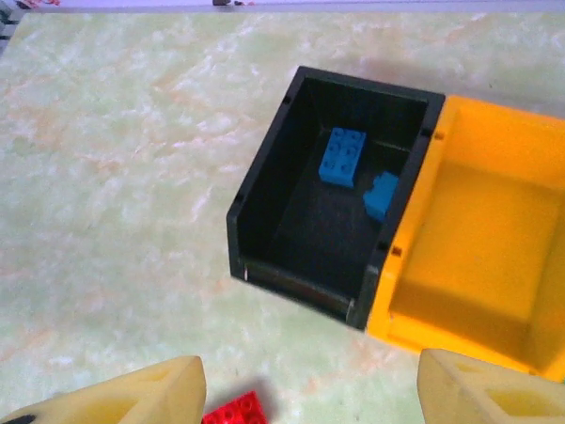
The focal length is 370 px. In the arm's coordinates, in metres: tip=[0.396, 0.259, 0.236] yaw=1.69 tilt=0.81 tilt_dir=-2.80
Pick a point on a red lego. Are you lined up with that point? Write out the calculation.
Red lego: pixel (239, 420)
Spot straight below the gripper: (372, 362)
Offset right in the picture ≈ -0.106 m
Offset up in the picture ≈ -0.041 m
Picture right, in the arm's axes = (cos(yaw), sin(yaw)) = (cos(1.69), sin(1.69)) = (-0.119, 0.993)
Picture up, in the arm's axes = (-sin(yaw), cos(yaw)) = (-0.993, -0.119)
Move = offset right × picture right + offset up × picture up = -0.106 × (-0.119, 0.993) + (-0.041) × (-0.993, -0.119) = (0.053, -0.100) m
Target = tip + move = (0.396, 0.259) + (0.053, -0.100) = (0.449, 0.159) m
Length of the move = √(0.053² + (-0.100)²) = 0.113 m
Lined up (within 0.02 m)? 0.113 ≥ 0.02, so no
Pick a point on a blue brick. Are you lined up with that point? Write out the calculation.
Blue brick: pixel (345, 143)
Spot straight below the gripper: (372, 362)
Offset right in the picture ≈ -0.006 m
Offset up in the picture ≈ 0.188 m
Picture right, in the arm's axes = (cos(yaw), sin(yaw)) = (cos(1.69), sin(1.69)) = (-0.119, 0.993)
Picture up, in the arm's axes = (-sin(yaw), cos(yaw)) = (-0.993, -0.119)
Move = offset right × picture right + offset up × picture up = -0.006 × (-0.119, 0.993) + 0.188 × (-0.993, -0.119) = (-0.186, -0.028) m
Target = tip + move = (0.396, 0.259) + (-0.186, -0.028) = (0.210, 0.231) m
Length of the move = √((-0.186)² + (-0.028)²) = 0.188 m
Lined up (within 0.02 m)? 0.188 ≥ 0.02, so no
